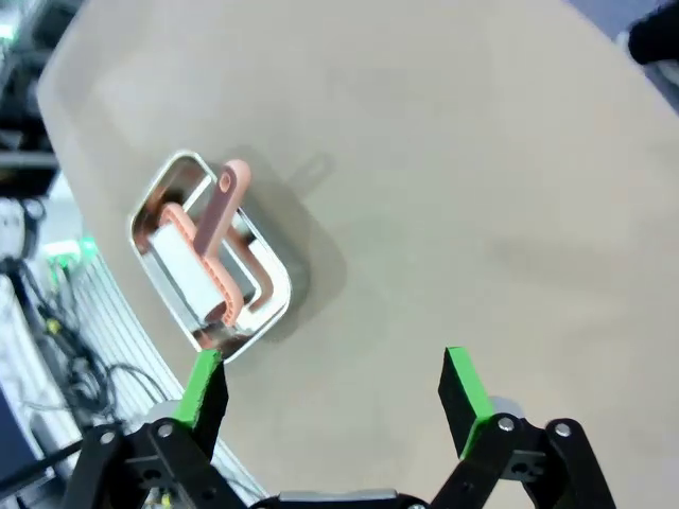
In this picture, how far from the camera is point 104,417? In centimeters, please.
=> 71cm.
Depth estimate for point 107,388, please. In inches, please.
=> It's roughly 28in from the lens.
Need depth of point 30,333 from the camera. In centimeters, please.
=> Roughly 77cm from the viewpoint.
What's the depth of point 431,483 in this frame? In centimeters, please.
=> Point 431,483 sits about 33cm away.
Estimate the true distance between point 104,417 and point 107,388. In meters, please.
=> About 0.08m.
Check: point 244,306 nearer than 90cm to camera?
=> yes
